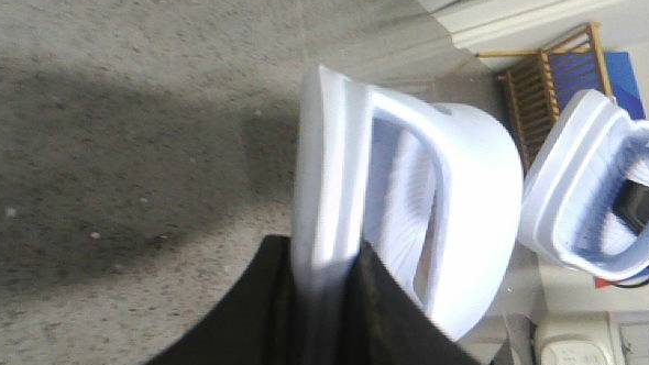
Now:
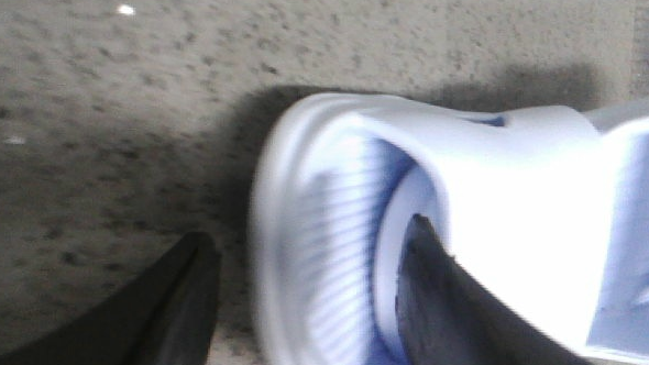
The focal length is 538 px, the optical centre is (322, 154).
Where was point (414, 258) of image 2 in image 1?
on the gripper
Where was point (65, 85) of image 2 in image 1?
out of view
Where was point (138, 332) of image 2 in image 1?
on the gripper
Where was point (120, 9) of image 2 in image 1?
out of view
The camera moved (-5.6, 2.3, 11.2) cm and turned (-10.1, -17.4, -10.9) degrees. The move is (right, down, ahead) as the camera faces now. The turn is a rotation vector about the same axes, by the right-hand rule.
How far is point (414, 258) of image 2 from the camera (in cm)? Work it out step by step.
Same point in image 1: it moves with the camera, so can't triangulate
Depth ≈ 11.5 cm
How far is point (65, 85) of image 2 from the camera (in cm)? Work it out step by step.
Same point in image 1: out of view, so can't triangulate
Depth ≈ 11.5 cm
